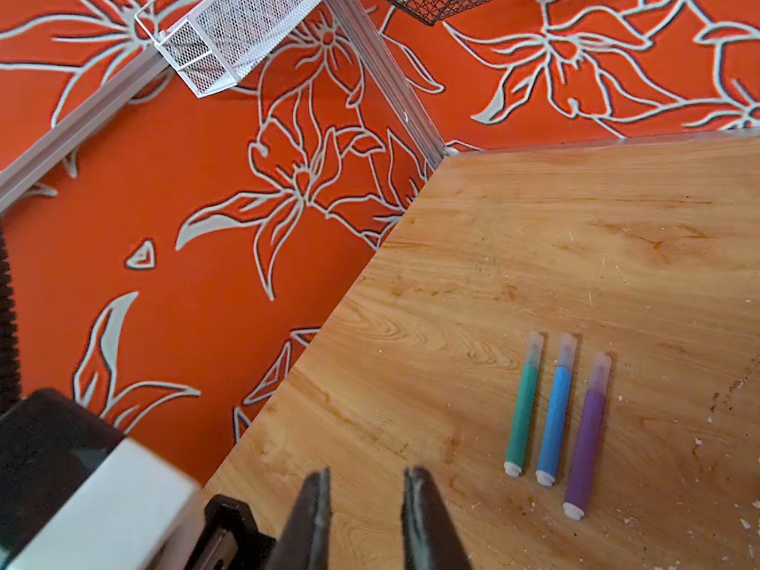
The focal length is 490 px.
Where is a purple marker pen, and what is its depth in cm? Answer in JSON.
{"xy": [592, 419], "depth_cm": 41.2}
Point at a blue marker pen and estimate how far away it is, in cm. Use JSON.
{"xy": [553, 440], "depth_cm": 41.9}
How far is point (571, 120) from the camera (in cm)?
71.2
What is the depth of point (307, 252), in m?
0.81
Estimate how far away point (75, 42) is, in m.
0.61
